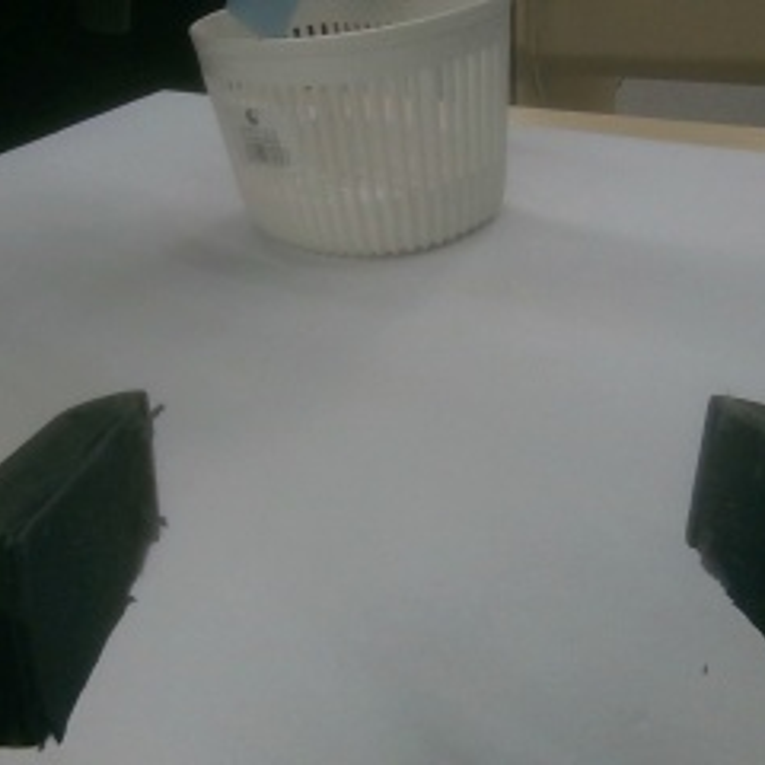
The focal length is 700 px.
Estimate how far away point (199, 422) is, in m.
0.258
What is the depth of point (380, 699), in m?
0.166
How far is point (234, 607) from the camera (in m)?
0.192
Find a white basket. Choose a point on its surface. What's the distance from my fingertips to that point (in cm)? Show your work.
Where the fingertips would meet: at (413, 422), depth ≈ 11.2 cm
White basket: at (358, 103), depth ≈ 29.1 cm
Ahead = object depth − fingertip depth = 29.1 − 11.2 = 17.9 cm
Right of the fingertips ≈ -0.9 cm
Down from the fingertips ≈ -12.4 cm
Total distance = √(ahead² + right² + down²) = √(17.9² + (-0.9)² + (-12.4)²) = 21.8 cm
